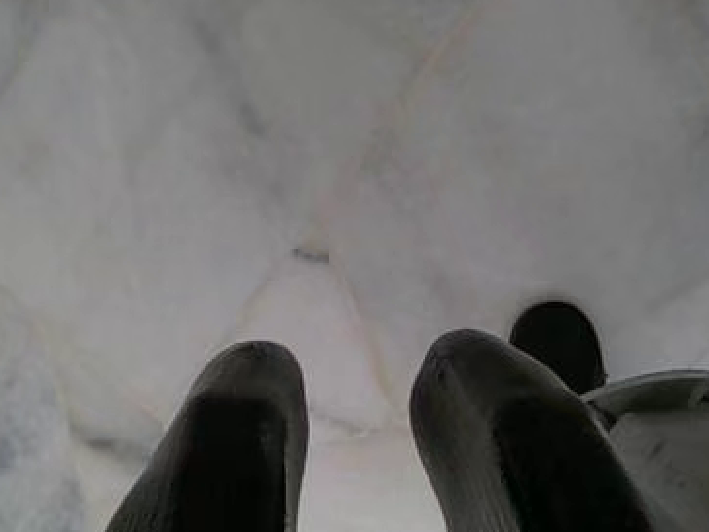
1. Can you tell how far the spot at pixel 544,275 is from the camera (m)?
0.645 meters.
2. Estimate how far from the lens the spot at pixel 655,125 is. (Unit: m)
0.637 meters.
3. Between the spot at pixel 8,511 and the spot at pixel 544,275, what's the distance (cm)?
52.8 centimeters.
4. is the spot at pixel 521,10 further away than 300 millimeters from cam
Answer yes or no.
Yes.
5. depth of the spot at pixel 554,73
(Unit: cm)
64.8 centimeters.
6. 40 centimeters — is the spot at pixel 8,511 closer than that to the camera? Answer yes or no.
No.
